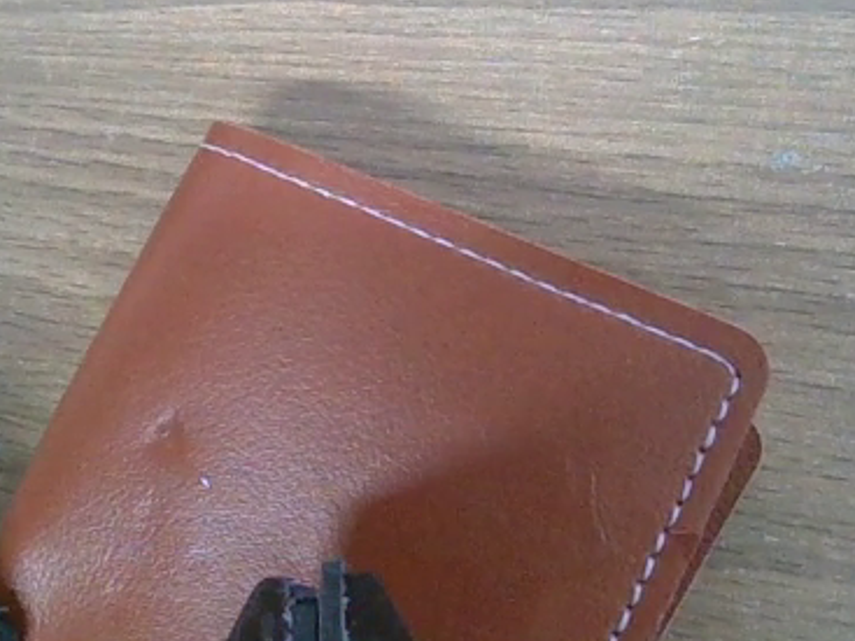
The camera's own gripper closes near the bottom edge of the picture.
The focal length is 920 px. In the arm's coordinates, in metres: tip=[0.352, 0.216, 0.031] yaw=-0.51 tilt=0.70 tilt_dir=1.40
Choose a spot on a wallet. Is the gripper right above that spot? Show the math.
Wallet: at (334, 369)
Going straight down, the gripper lands at: (364, 606)
Gap right in the picture ≈ 0.001 m
Gap up in the picture ≈ 0.028 m
Picture right, in the arm's axes = (cos(yaw), sin(yaw)) = (cos(-0.51), sin(-0.51)) = (0.873, -0.488)
Picture up, in the arm's axes = (-sin(yaw), cos(yaw)) = (0.488, 0.873)
Move = gap right * picture right + gap up * picture up = 0.001 * (0.873, -0.488) + 0.028 * (0.488, 0.873) = (0.015, 0.024) m
New position = tip + move = (0.352, 0.216) + (0.015, 0.024) = (0.367, 0.240) m
Distance to move = sqrt(0.015^2 + 0.024^2) = 0.028 m
Lined up (within 0.02 m)? 0.028 >= 0.02, so no
